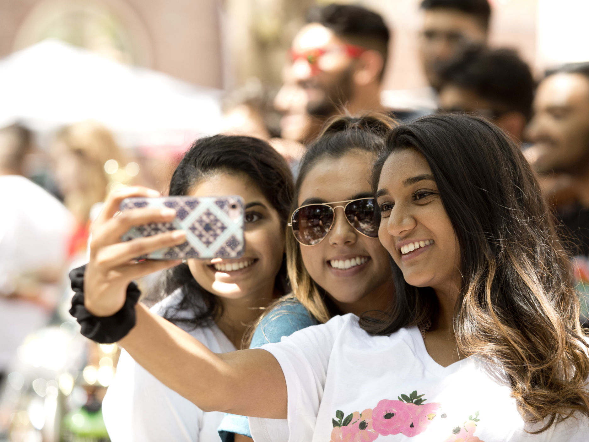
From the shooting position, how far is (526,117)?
4.23 metres

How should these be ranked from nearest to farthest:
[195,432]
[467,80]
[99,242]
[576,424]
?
[99,242] < [576,424] < [195,432] < [467,80]

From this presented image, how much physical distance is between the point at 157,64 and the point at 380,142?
1362 centimetres

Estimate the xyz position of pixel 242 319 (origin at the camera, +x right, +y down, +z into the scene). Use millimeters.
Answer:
(-170, 323, 2252)

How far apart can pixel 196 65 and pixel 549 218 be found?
45.7 ft

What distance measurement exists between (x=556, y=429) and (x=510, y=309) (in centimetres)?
29

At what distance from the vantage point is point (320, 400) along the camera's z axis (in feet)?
5.51

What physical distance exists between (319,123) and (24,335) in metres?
2.94

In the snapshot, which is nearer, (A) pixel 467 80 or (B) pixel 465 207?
(B) pixel 465 207

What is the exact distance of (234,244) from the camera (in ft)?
4.62

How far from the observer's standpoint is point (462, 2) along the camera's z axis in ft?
16.0

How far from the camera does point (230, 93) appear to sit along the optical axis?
6.42 metres

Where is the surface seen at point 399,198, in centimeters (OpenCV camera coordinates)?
(26, -6, 172)

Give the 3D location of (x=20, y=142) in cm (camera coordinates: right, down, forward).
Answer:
(-236, -68, 595)

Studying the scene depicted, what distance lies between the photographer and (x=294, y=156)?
12.8 feet

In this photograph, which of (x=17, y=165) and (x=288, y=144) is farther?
(x=17, y=165)

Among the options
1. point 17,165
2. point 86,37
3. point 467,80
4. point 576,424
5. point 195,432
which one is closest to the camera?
point 576,424

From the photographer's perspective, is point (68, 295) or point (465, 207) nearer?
point (465, 207)

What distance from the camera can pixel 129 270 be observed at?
49.7 inches

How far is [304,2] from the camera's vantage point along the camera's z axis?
7.68 meters

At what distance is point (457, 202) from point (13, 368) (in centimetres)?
459

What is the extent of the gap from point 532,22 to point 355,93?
7.98 meters

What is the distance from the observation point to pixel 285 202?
2.28m
